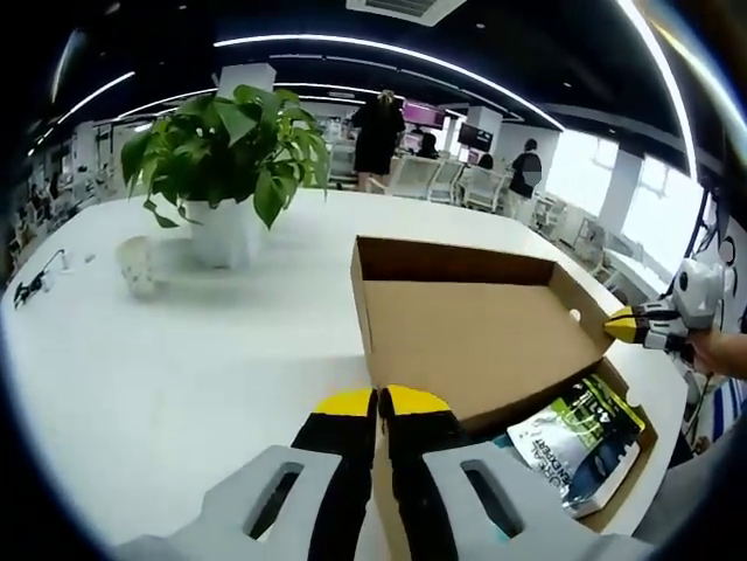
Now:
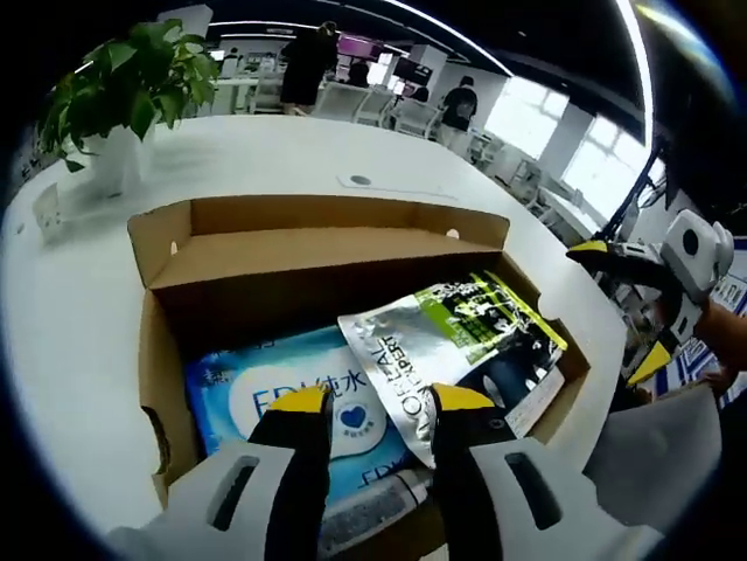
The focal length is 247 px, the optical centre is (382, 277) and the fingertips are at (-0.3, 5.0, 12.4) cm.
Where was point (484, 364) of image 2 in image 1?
[596, 448]
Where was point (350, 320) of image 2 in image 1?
[514, 428]
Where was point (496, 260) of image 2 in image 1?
[599, 364]
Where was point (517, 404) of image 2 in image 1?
[611, 473]
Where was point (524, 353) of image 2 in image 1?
[618, 437]
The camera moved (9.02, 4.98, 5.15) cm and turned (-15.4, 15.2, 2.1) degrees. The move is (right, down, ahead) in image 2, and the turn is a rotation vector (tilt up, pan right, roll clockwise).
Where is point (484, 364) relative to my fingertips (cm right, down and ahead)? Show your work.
Match in image 1: (596, 448)
Lens distortion: too large to triangulate
Estimated depth ~ 15.1 cm
Right of the camera ~ 7.0 cm
Down from the camera ~ 5.9 cm
From the fingertips = (right, down, depth) - fingertips = (7.0, 5.9, 15.1) - (-0.3, 5.0, 12.4) = (7.3, 0.9, 2.7) cm
Between the fingers? no
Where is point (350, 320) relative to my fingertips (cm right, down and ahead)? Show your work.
Match in image 1: (514, 428)
Lens distortion: too large to triangulate
Estimated depth ~ 16.4 cm
Right of the camera = (x - centre x) * depth / focal length = (350 - 382) * 16.4 / 247 = -2.1 cm
Down from the camera = (y - centre y) * depth / focal length = (320 - 277) * 16.4 / 247 = 2.9 cm
From the fingertips = (right, down, depth) - fingertips = (-2.1, 2.9, 16.4) - (-0.3, 5.0, 12.4) = (-1.8, -2.1, 4.0) cm
Between the fingers? no
